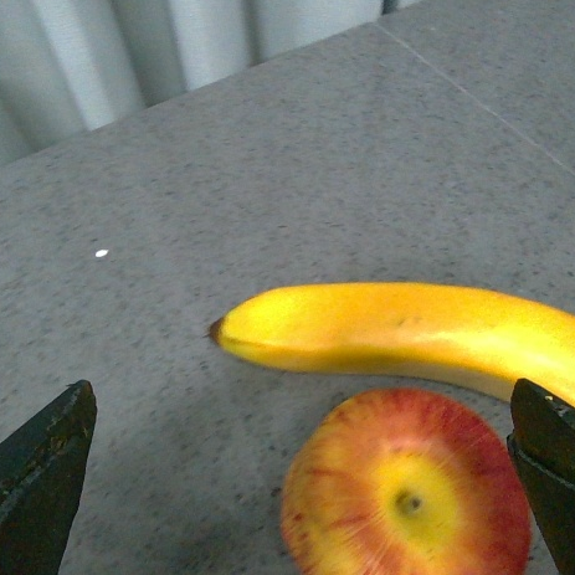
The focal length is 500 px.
For the small banana at (424,332) versus the apple at (409,502), the item nearer the tool tip is the apple.
